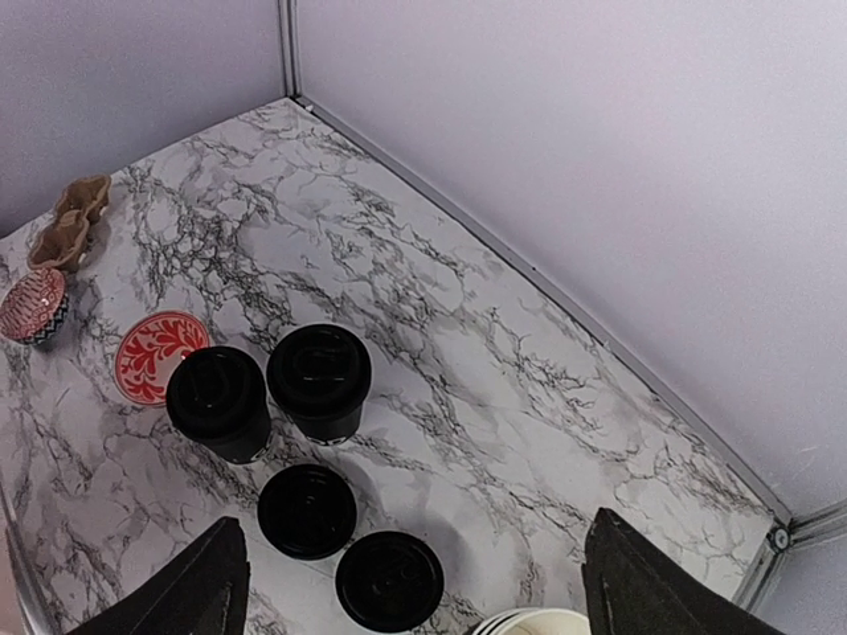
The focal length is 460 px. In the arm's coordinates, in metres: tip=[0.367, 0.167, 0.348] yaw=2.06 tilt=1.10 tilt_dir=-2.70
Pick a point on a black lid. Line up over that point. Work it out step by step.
Black lid: pixel (389, 576)
Spot straight below the gripper: (384, 591)
Offset right in the picture ≈ 0.004 m
Offset up in the picture ≈ 0.015 m
Picture right, in the arm's axes = (cos(yaw), sin(yaw)) = (cos(2.06), sin(2.06)) = (-0.470, 0.883)
Picture up, in the arm's axes = (-sin(yaw), cos(yaw)) = (-0.883, -0.470)
Move = offset right · picture right + offset up · picture up = 0.004 · (-0.470, 0.883) + 0.015 · (-0.883, -0.470) = (-0.015, -0.004) m
Goal = tip + move = (0.367, 0.167) + (-0.015, -0.004) = (0.352, 0.163) m
Length of the move = √((-0.015)² + (-0.004)²) = 0.016 m
Lined up before the move (within 0.02 m)? 0.016 < 0.02, so yes
